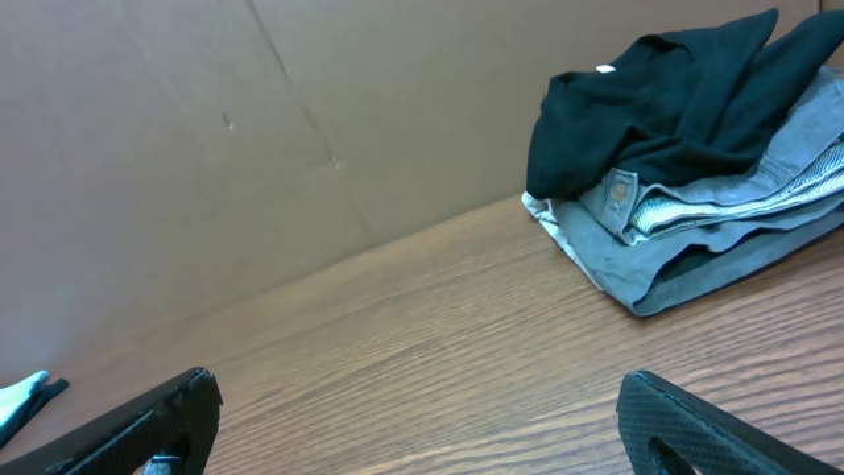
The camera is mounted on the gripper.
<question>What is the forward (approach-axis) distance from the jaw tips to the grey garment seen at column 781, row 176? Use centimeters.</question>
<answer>23.6 cm</answer>
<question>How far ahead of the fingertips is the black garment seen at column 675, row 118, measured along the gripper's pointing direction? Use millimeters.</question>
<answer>303 mm</answer>
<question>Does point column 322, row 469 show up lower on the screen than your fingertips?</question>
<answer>yes</answer>
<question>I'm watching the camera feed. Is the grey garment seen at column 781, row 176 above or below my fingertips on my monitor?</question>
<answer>above</answer>
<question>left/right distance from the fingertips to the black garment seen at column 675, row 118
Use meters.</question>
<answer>right 0.219 m</answer>
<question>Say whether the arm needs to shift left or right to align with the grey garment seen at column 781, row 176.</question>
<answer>right</answer>
